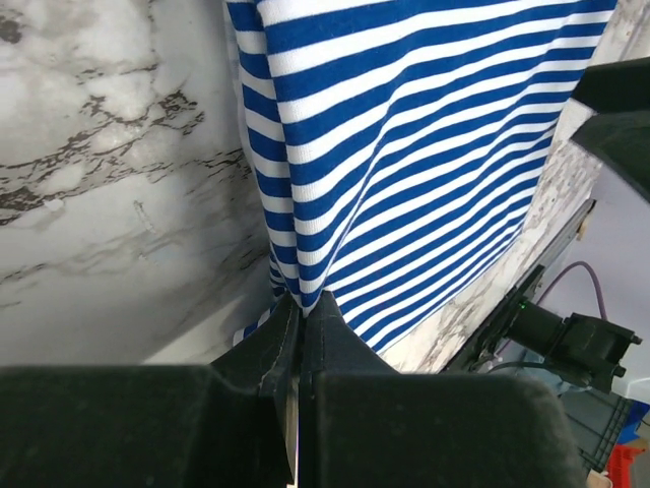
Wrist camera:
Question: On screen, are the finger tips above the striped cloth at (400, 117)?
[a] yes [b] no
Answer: [b] no

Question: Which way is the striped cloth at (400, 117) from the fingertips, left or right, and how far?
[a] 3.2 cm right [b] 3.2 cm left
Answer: [a] 3.2 cm right

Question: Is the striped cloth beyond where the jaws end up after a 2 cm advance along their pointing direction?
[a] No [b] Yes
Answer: [b] Yes

